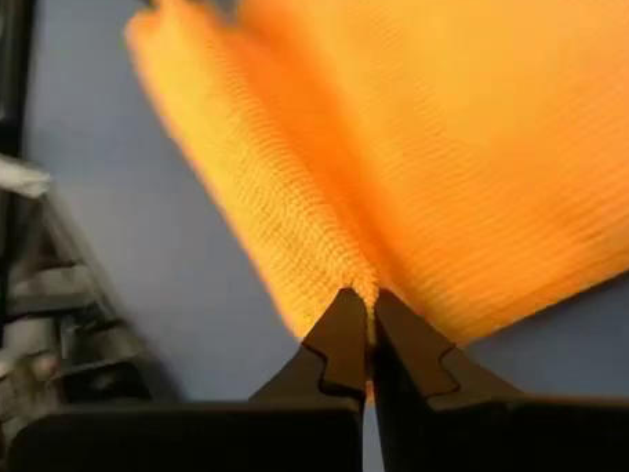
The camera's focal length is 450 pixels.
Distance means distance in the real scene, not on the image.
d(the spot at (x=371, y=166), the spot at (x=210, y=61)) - 7 centimeters.
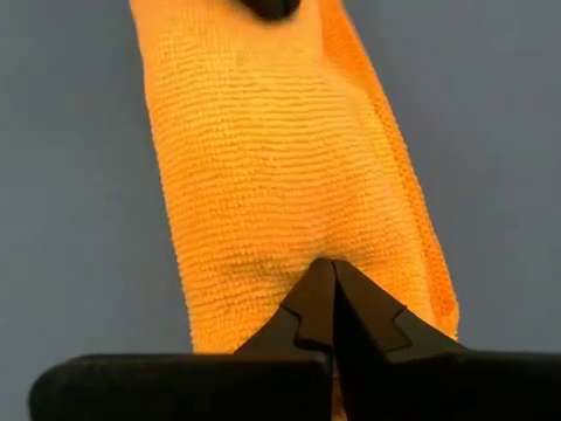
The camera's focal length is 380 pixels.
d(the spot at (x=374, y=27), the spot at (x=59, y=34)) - 13 centimeters.
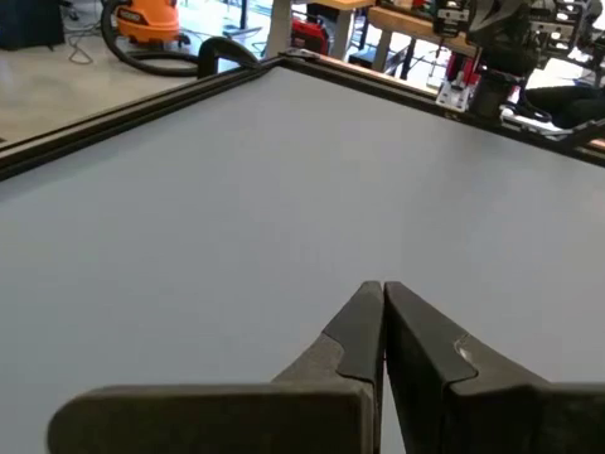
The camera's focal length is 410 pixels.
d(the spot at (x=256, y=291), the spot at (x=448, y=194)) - 28 centimeters.
